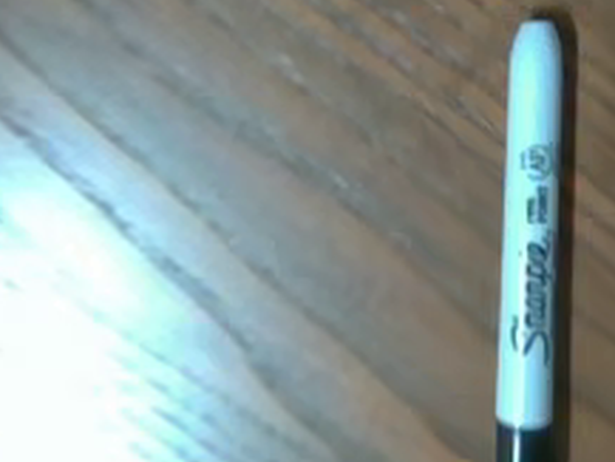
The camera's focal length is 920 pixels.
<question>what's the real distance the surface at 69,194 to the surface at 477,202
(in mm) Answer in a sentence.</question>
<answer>The distance of the surface at 69,194 from the surface at 477,202 is about 92 mm.</answer>
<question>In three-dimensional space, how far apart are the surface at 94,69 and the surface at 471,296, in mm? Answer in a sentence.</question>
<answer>distance from the surface at 94,69 to the surface at 471,296 is roughly 97 mm</answer>
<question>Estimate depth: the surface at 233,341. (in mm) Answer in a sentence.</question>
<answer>The surface at 233,341 sits 216 mm from the camera.</answer>
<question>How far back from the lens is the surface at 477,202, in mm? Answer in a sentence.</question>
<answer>From the viewpoint of this photo, the surface at 477,202 is 200 mm away.</answer>
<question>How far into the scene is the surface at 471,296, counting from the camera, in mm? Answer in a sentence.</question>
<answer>The camera sees the surface at 471,296 at a depth of 205 mm.</answer>
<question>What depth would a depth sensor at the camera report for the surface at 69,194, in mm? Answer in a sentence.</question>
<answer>From the viewpoint of this photo, the surface at 69,194 is 215 mm away.</answer>
